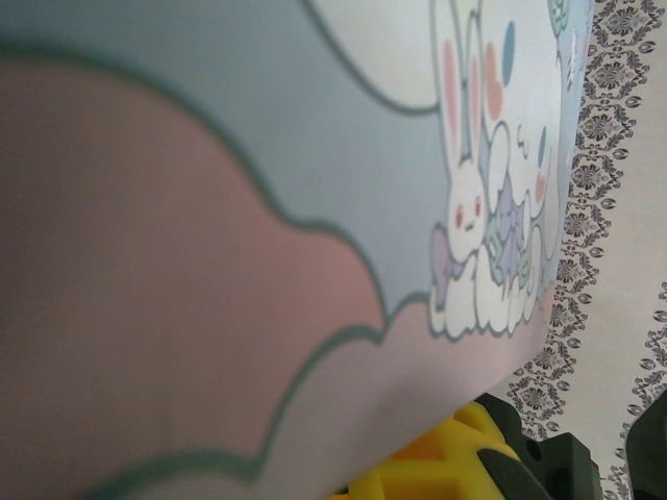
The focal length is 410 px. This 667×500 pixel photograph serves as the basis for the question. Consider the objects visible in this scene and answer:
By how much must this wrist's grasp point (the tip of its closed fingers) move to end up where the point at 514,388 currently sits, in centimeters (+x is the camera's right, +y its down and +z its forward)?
(25.9, 15.2, 47.0)

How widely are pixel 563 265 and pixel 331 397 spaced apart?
0.56 meters

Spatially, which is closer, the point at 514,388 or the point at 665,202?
the point at 665,202

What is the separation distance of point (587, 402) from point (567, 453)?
484 millimetres

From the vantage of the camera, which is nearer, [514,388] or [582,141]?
[582,141]

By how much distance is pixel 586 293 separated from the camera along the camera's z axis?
0.51m

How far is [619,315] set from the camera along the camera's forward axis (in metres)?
0.49

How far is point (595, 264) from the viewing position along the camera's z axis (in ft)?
1.65

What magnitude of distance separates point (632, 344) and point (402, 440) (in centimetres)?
55.6

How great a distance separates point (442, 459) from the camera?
6.1 cm

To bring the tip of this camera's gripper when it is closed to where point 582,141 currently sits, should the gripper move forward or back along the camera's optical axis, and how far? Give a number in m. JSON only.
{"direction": "forward", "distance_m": 0.408}

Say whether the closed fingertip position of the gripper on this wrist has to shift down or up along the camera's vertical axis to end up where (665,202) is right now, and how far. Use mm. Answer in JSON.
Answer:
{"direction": "up", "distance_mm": 92}

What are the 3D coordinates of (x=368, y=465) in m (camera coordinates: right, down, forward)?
(0.006, 0.030, 0.058)

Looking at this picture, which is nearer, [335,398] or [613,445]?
[335,398]

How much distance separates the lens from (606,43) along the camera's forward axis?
18.93 inches

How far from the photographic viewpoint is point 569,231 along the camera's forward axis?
51.5 cm

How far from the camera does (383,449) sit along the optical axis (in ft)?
0.20

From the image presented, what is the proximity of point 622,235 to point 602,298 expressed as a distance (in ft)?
0.26

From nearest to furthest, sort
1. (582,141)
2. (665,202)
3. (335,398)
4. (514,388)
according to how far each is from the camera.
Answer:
(335,398) < (665,202) < (582,141) < (514,388)

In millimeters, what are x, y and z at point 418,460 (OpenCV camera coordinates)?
(14, 31, 60)

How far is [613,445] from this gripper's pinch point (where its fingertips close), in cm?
58.1

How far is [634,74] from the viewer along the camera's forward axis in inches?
18.44

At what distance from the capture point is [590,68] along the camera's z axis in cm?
49.3

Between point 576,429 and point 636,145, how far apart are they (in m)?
0.36

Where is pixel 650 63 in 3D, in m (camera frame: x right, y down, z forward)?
(0.368, -0.216, 0.460)

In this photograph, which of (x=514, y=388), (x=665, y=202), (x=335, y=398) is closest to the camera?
(x=335, y=398)

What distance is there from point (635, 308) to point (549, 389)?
14.6 centimetres
